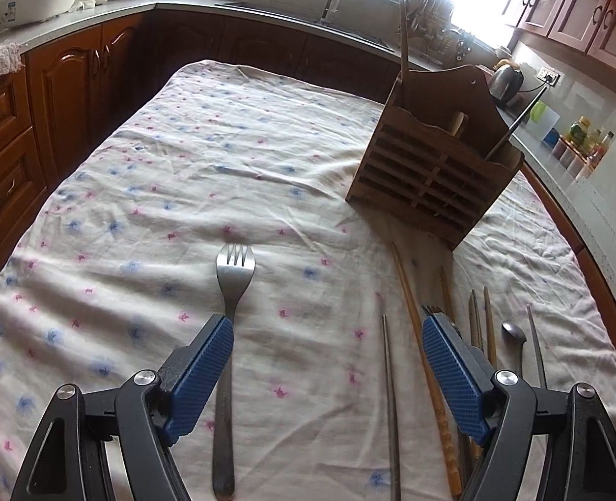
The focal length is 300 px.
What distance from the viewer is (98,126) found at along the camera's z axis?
920mm

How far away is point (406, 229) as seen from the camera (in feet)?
1.04

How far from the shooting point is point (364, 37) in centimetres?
121.0

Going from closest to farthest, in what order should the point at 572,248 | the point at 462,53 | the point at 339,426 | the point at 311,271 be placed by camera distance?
the point at 339,426 < the point at 311,271 < the point at 572,248 < the point at 462,53

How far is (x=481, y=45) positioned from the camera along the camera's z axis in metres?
1.29

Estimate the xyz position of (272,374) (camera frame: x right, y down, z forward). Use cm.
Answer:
(-2.3, 7.9, 18.1)

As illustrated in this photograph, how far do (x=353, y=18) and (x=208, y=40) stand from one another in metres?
0.84

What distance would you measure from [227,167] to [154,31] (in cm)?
124.9

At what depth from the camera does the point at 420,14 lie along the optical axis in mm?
1114

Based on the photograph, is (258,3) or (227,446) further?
(258,3)

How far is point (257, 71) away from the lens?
19.03 inches

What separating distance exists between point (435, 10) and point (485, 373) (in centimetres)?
172.2

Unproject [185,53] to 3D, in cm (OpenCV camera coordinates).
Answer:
(-55.1, -85.1, 104.7)

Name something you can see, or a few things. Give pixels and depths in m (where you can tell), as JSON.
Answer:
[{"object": "cloth-covered table", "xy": [202, 170], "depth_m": 0.286}, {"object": "wooden utensil holder", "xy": [430, 175], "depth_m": 0.275}, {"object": "metal chopstick", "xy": [391, 426], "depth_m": 0.175}, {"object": "steel fork", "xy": [226, 406], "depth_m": 0.159}, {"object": "wooden chopstick", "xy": [425, 372]}]

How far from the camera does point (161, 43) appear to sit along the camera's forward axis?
1.00 metres

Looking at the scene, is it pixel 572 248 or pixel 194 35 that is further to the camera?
pixel 194 35

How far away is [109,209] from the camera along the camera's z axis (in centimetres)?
22.2

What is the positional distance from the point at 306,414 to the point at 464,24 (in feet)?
7.10
